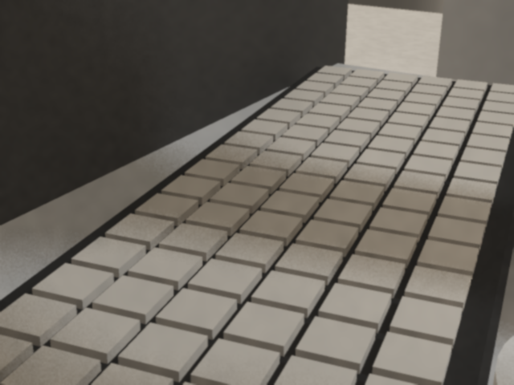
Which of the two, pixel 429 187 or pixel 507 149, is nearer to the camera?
pixel 429 187

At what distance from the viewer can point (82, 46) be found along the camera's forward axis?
0.310 meters

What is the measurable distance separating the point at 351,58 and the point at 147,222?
136.83 inches

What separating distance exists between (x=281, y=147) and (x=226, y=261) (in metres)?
0.104

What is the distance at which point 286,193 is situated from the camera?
279 millimetres

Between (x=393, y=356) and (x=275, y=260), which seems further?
(x=275, y=260)

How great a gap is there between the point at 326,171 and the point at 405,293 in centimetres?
9.2

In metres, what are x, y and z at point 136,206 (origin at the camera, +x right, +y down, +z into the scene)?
(-0.042, 0.005, 0.274)

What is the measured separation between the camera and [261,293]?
21.4 centimetres

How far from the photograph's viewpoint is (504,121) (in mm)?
363

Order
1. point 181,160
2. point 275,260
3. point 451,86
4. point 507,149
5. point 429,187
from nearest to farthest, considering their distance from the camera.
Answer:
point 275,260 < point 429,187 < point 507,149 < point 181,160 < point 451,86

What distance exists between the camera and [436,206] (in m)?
0.278

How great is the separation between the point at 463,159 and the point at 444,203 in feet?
0.159

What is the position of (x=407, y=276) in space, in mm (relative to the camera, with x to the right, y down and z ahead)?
(44, 25, 230)

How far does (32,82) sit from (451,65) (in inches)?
23.68

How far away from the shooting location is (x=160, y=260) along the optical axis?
23.1 cm

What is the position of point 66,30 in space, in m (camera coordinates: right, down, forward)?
(-0.073, -0.062, 0.300)

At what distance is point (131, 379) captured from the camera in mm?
177

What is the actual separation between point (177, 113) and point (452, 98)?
13.9cm

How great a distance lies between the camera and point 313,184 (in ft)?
0.942

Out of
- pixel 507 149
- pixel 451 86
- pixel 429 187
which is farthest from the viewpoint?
pixel 451 86

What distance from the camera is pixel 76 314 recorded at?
0.208m

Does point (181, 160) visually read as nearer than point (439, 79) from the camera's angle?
Yes
